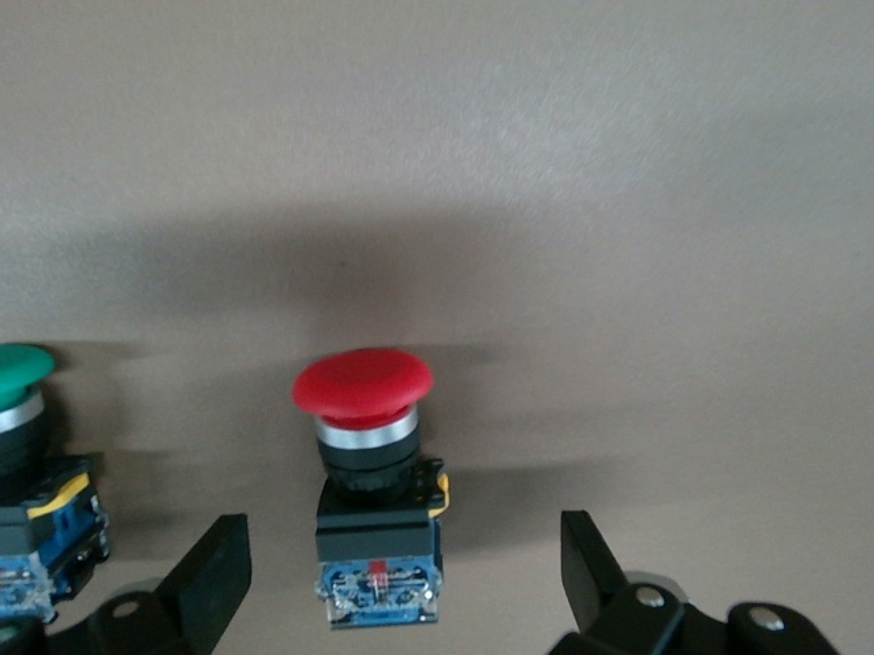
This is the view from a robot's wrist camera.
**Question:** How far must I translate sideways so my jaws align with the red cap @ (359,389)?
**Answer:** Left 1.2 cm

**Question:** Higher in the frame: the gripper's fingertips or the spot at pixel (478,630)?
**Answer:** The gripper's fingertips

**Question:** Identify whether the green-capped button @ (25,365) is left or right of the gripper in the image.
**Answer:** Left

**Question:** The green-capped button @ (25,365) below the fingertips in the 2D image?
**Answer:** No

